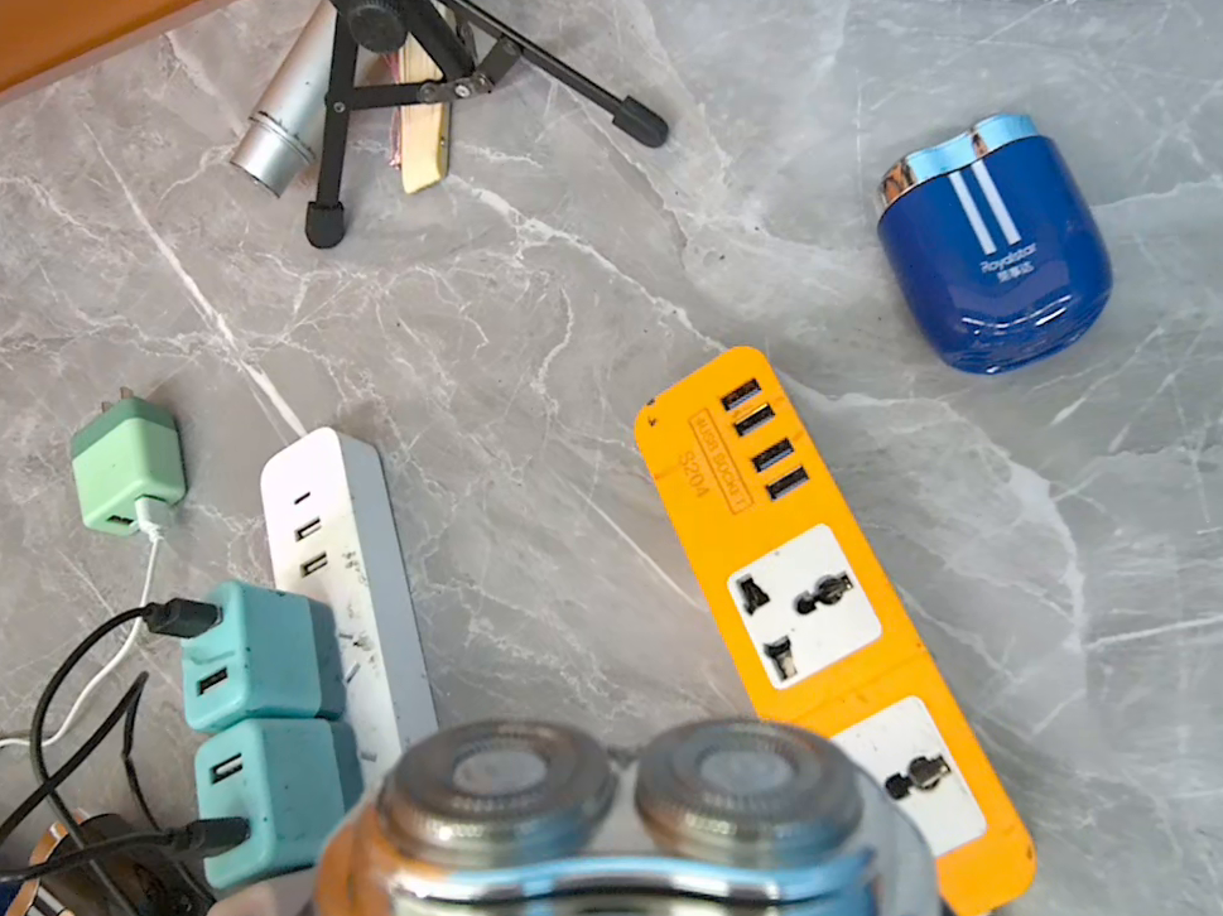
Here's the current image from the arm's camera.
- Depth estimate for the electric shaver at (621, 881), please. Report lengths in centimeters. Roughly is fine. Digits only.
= 6
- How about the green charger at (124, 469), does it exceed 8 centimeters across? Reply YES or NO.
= NO
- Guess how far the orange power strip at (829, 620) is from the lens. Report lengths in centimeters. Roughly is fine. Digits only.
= 24
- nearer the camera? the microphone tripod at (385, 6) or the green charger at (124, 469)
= microphone tripod
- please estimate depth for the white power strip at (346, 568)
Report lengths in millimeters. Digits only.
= 310
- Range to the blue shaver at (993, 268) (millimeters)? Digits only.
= 246
